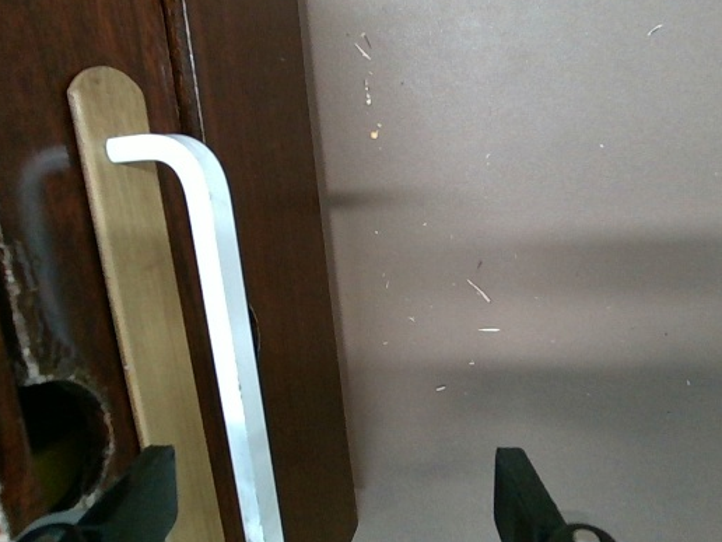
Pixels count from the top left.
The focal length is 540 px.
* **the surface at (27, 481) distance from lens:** 13.7 centimeters
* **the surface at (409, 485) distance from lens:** 34.1 centimeters
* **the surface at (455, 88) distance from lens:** 27.4 centimeters
